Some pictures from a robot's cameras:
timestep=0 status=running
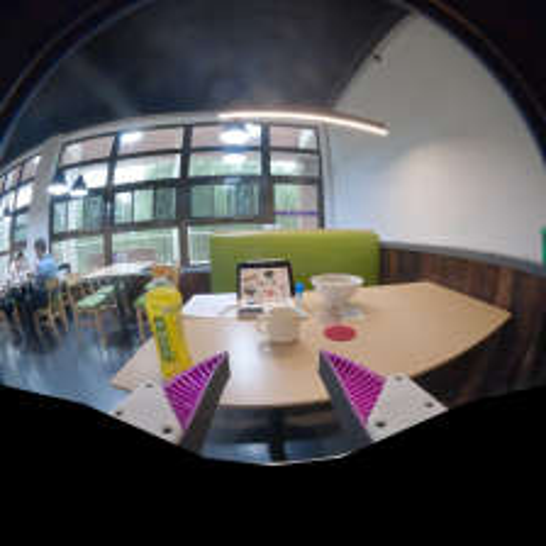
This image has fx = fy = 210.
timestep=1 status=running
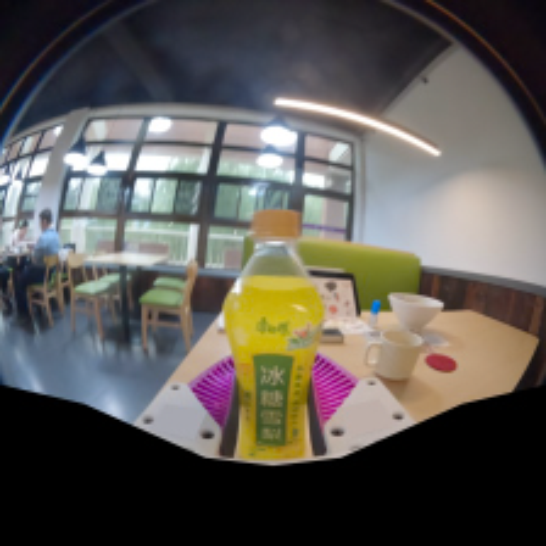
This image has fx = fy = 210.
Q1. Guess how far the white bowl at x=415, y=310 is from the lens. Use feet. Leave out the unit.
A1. 1.7

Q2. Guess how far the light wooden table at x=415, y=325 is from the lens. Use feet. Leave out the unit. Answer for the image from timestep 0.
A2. 1.8

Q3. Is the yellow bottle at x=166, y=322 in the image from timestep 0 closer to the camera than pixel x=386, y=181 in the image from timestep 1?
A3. Yes.

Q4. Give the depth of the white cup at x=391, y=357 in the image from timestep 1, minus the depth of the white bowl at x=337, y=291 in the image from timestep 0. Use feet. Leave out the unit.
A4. -1.4

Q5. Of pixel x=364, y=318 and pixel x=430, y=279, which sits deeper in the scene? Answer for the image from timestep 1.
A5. pixel x=430, y=279

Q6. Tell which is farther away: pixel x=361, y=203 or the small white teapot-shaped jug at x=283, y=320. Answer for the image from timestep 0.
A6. pixel x=361, y=203

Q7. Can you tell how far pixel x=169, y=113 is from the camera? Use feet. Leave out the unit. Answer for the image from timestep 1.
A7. 7.8

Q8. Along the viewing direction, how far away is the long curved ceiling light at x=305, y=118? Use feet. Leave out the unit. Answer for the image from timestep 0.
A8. 3.7

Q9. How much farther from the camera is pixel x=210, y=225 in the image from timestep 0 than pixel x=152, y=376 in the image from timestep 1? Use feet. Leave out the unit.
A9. 5.8

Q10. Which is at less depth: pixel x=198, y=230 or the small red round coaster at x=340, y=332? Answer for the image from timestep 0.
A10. small red round coaster at x=340, y=332

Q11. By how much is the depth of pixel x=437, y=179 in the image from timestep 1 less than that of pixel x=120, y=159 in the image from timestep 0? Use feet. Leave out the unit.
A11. 3.6

